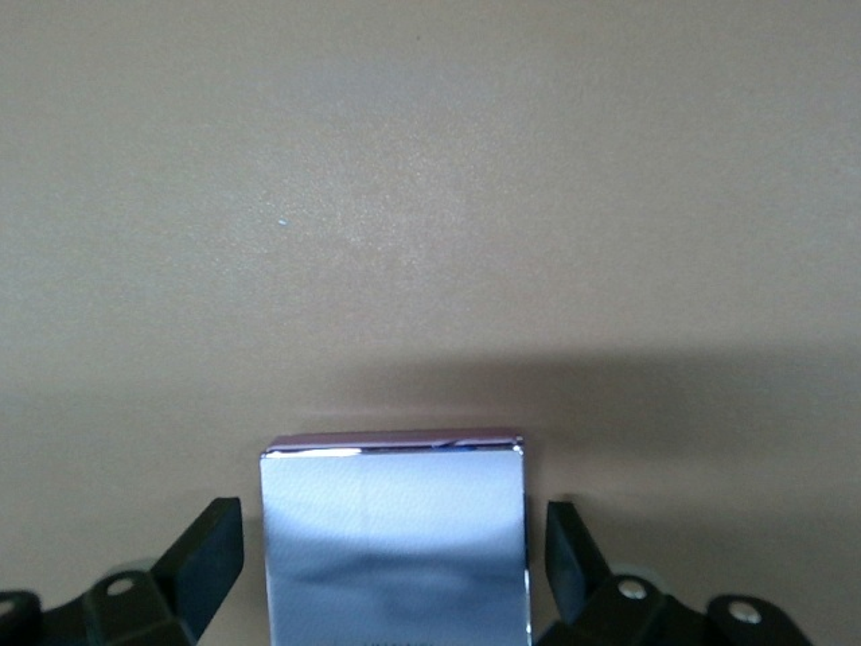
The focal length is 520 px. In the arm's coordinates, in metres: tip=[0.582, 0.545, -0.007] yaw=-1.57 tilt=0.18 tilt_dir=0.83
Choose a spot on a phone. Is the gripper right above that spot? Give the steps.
Phone: pixel (394, 540)
Spot straight below the gripper: (399, 514)
Offset right in the image: about 0.003 m
Offset up in the image: about 0.000 m
Image right, in the arm's axes = (cos(yaw), sin(yaw)) = (cos(-1.57), sin(-1.57)) = (0.001, -1.000)
Image up, in the arm's axes = (-sin(yaw), cos(yaw)) = (1.000, 0.001)
Move = offset right * image right + offset up * image up = 0.003 * (0.001, -1.000) + 0.000 * (1.000, 0.001) = (0.000, -0.003) m
Goal = tip + move = (0.582, 0.545) + (0.000, -0.003) = (0.582, 0.542) m
Length of the move = sqrt(0.000^2 + (-0.003)^2) = 0.003 m
Lined up (within 0.02 m)? 0.003 < 0.02, so yes
